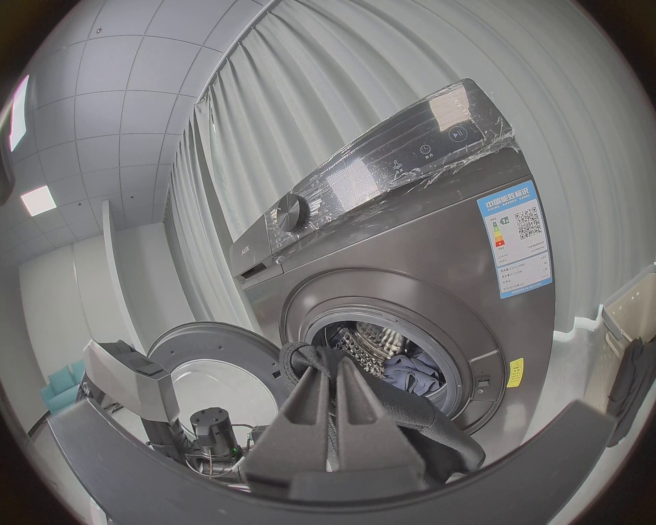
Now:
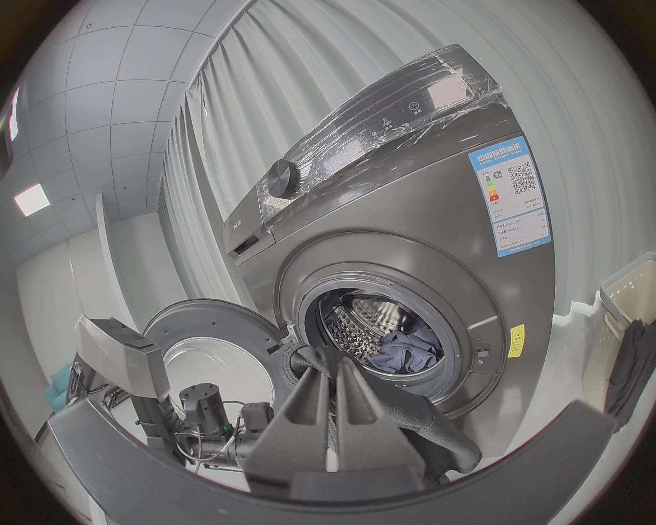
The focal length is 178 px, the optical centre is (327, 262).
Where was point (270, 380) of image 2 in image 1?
[275, 403]
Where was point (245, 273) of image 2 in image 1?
[252, 297]
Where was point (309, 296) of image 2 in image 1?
[315, 325]
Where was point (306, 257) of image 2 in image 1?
[314, 289]
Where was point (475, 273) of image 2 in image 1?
[477, 313]
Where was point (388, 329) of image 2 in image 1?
[392, 350]
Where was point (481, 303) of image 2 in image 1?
[482, 338]
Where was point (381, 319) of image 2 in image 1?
[384, 340]
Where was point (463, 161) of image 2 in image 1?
[471, 207]
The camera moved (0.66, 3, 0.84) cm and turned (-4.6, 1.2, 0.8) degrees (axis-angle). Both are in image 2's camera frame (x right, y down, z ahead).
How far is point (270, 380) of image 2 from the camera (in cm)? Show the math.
Match in image 1: (275, 403)
Lens distortion: too large to triangulate
Depth by eye ≈ 37.4 cm
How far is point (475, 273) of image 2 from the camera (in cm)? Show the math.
Match in image 1: (477, 313)
Lens distortion: too large to triangulate
Depth by eye ≈ 16.1 cm
